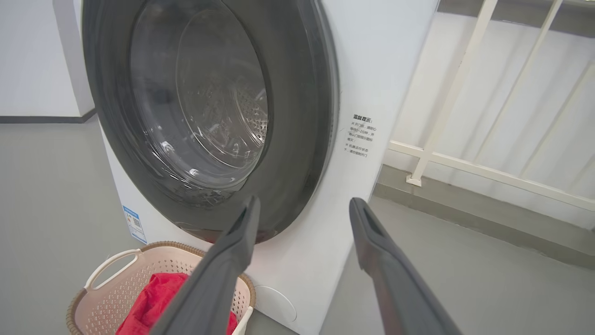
Find the depth of the surface at (209,41). Report lengths in mm. No need to be exact. Number only.
346
Could you estimate how far the surface at (218,184) is from the camera? Report lengths in mm. No need to be exact. Number only.
415
Range to the surface at (241,306)? Report lengths in mm. No need to be exact. Number only.
454
The surface at (482,221) or the surface at (69,113): which one is farther away from the camera?
surface at (69,113)
